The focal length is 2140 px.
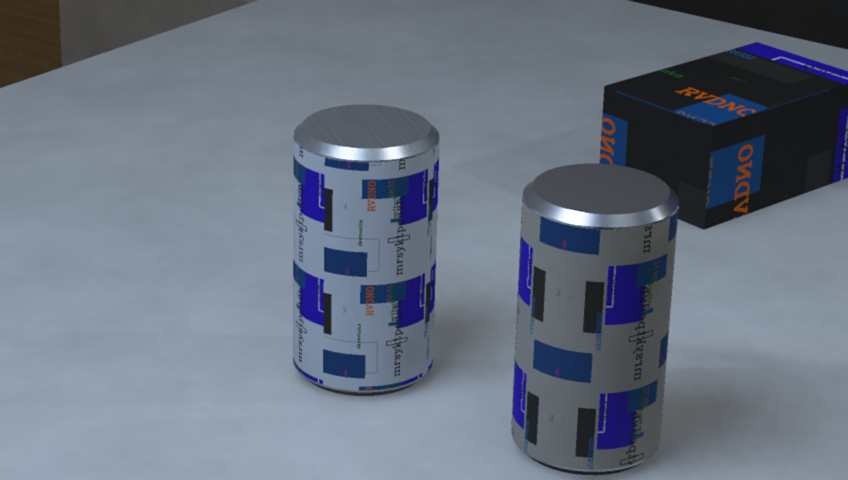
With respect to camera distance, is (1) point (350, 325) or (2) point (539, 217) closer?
(2) point (539, 217)

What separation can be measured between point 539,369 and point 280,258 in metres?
0.256

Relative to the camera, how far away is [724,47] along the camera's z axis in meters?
1.483

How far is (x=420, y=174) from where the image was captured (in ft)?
3.126

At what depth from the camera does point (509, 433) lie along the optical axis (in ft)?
3.147

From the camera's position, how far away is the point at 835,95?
1.224m

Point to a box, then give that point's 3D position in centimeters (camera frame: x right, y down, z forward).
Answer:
[731, 130], at (16.8, -6.0, 116.9)

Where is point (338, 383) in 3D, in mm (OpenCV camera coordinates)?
(-39, 66, 983)

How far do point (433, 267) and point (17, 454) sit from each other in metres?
0.205

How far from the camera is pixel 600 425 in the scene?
91.2 cm

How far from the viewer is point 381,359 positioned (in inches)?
38.50

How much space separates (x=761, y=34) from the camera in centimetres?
151.3

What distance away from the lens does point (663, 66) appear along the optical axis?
1.441m

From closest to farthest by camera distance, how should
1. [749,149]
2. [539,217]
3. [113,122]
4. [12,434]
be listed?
[539,217]
[12,434]
[749,149]
[113,122]

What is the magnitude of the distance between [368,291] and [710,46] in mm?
588

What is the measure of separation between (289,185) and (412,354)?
0.264 m

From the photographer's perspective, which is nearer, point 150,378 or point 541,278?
point 541,278

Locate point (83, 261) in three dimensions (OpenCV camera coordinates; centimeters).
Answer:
(-17.8, 1.1, 112.1)
